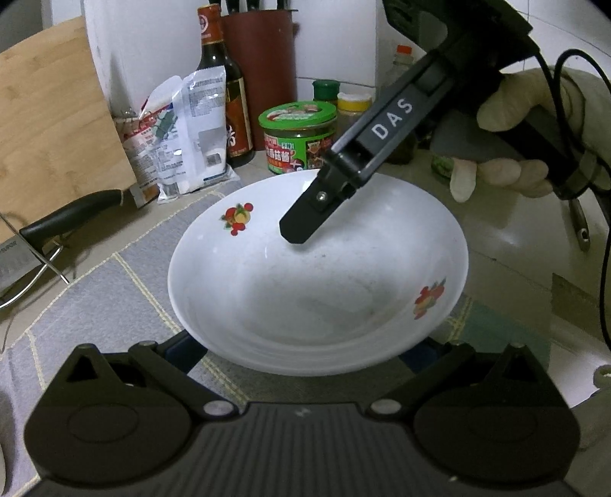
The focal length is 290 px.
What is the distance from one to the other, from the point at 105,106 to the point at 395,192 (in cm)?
32.3

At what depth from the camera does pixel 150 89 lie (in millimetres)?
329

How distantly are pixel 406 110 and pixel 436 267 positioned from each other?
0.279 ft

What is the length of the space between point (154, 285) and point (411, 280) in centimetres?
21.7

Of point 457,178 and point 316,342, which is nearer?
point 316,342

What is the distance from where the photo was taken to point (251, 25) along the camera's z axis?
11.47 inches

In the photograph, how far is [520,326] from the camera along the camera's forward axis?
0.187m

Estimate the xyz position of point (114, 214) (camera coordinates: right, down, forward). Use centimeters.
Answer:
(-26.6, -5.7, 33.6)

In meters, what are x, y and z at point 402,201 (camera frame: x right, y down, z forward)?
(0.069, -0.037, 0.190)

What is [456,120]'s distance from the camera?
0.140 meters

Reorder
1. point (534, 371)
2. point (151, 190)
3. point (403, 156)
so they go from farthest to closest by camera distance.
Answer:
point (403, 156) → point (151, 190) → point (534, 371)

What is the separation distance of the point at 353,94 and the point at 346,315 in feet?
1.043

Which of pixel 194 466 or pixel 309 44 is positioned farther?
pixel 309 44

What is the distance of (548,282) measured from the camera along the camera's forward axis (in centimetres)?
21.7

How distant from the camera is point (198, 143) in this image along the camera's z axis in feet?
1.050

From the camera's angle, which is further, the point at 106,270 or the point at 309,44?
the point at 309,44

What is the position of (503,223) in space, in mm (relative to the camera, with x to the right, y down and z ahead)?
(243, -39, 286)

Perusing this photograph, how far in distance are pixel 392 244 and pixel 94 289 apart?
0.284m

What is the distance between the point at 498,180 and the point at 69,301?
0.393m

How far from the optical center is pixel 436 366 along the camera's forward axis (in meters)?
0.078

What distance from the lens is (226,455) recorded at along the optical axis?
0.045m

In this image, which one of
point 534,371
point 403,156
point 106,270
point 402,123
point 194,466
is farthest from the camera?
point 403,156

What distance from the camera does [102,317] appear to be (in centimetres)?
21.3
